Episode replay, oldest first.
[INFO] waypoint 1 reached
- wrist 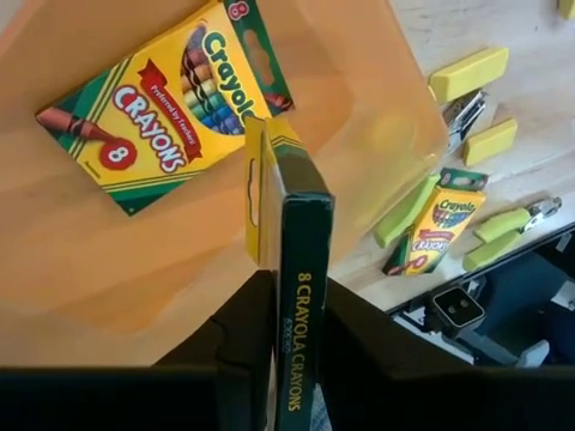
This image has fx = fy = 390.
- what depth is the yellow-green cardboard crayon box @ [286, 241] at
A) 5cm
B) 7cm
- B
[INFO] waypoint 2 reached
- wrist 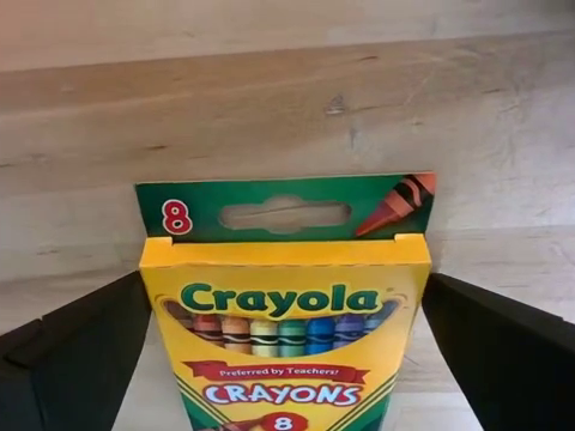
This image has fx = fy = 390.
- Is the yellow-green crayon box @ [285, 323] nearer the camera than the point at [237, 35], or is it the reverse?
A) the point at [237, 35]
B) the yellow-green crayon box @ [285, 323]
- A
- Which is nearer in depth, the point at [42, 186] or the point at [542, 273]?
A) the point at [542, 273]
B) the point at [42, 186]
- B
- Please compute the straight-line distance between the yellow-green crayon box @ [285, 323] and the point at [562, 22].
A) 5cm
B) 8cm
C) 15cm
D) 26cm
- B
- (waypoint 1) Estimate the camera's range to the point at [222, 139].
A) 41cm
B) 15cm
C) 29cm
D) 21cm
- D
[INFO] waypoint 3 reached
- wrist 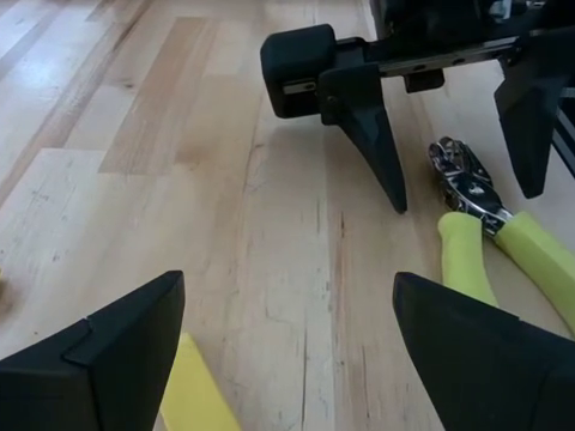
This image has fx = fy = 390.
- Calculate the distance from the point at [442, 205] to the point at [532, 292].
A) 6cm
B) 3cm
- A
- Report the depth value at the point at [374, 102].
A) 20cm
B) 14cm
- A
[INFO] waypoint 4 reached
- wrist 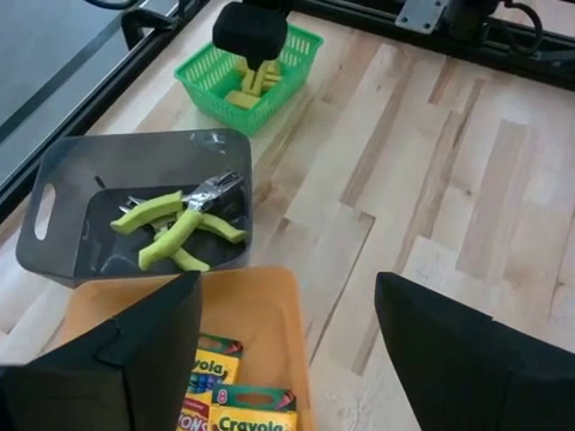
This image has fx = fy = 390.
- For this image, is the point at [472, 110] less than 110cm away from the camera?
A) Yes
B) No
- A
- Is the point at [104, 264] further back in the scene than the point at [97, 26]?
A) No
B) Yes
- A
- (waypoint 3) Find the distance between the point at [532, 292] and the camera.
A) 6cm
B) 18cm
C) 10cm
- B
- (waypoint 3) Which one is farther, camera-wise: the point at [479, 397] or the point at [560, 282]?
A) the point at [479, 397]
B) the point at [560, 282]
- B
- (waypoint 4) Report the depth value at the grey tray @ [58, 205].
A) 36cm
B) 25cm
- A
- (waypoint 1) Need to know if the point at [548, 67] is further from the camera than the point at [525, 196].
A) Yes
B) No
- B
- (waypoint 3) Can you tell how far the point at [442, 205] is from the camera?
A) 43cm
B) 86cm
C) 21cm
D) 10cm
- C
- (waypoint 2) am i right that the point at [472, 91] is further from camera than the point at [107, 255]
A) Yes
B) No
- B
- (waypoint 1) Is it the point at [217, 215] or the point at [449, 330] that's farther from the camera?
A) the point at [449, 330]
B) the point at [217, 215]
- A
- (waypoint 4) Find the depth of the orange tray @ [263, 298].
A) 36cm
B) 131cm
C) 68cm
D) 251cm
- A
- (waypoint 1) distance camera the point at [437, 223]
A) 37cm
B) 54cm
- A
